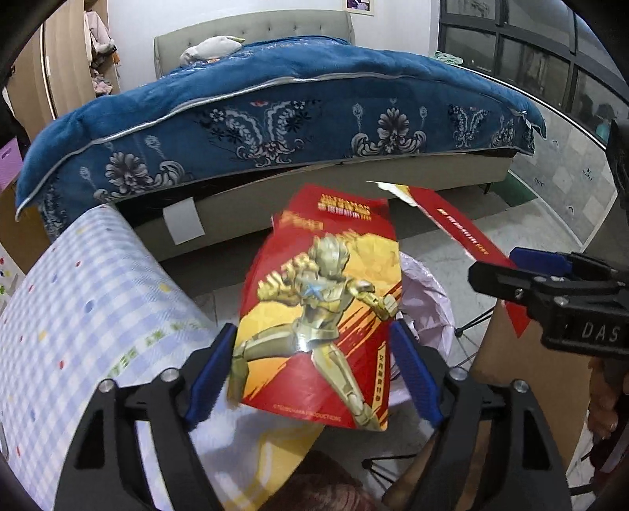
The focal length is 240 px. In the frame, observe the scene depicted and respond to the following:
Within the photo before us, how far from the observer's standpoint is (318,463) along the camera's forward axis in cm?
37.1

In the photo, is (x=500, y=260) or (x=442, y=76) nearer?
(x=500, y=260)

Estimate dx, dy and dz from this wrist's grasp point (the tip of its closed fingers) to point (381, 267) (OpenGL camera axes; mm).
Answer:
(40, 34, -8)

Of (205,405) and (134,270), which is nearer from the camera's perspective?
(205,405)

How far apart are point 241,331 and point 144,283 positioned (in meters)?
0.167

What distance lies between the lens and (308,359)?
10.0 centimetres

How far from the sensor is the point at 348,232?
0.152 meters

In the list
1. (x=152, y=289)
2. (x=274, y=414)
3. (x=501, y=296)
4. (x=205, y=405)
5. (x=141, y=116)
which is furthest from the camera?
(x=141, y=116)

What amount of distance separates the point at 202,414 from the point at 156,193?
524mm

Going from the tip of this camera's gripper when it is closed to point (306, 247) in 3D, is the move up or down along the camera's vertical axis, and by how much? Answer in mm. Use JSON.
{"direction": "up", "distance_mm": 45}

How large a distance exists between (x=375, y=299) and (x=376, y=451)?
49.0 cm

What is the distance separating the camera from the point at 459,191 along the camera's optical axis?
1.005 m

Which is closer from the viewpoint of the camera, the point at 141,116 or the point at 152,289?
the point at 152,289

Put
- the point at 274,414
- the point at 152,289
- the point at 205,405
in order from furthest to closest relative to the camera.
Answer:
the point at 152,289 → the point at 274,414 → the point at 205,405

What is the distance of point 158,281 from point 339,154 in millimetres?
454

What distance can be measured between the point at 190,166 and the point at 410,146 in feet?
1.732

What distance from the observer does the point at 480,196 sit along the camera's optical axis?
992 mm

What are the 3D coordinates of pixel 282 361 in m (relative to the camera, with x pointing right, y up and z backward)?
(-0.013, -0.042, -0.099)

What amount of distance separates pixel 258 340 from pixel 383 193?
682 mm

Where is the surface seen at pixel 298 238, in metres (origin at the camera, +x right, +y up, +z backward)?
(-0.009, 0.016, -0.141)

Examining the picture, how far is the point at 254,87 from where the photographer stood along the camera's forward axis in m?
0.333

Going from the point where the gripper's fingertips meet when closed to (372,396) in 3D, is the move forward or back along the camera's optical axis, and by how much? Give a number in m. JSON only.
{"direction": "back", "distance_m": 0.034}

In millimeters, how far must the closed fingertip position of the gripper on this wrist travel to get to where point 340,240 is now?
54

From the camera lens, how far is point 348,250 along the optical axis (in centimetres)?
14.0

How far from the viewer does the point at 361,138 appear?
0.488 metres

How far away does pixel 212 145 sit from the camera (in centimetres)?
39.1

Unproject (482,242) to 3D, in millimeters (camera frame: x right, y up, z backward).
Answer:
(132, 18, -155)
